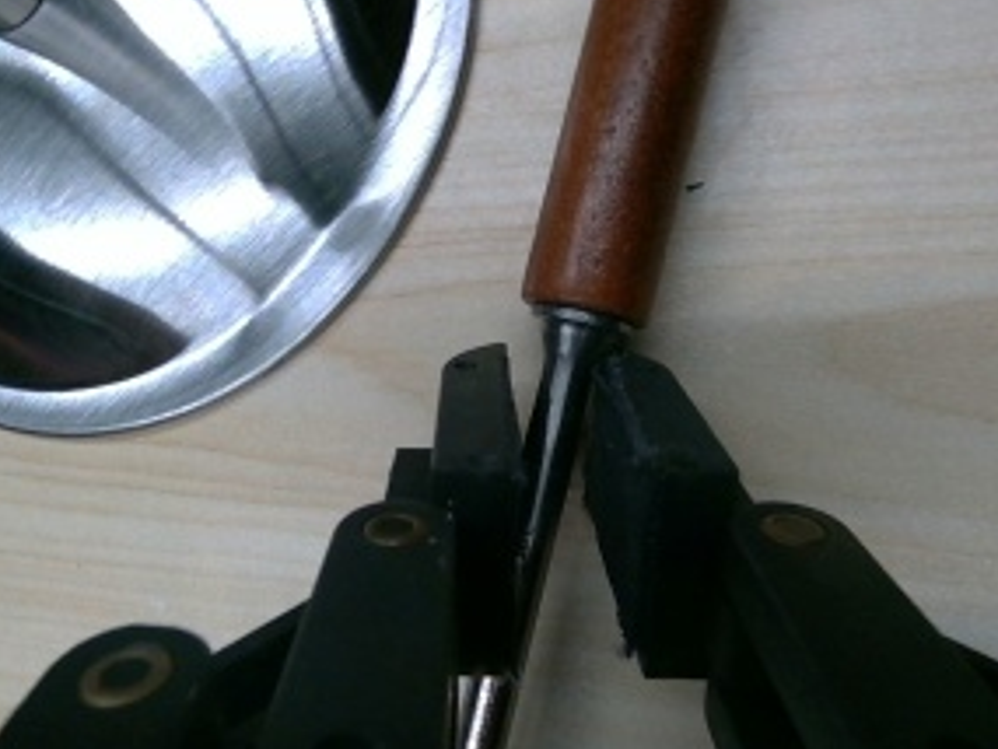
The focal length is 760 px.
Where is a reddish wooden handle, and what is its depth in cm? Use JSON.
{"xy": [614, 190], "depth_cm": 8.3}
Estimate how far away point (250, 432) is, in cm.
12.8
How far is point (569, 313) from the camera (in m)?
0.09
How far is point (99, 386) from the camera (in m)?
0.13
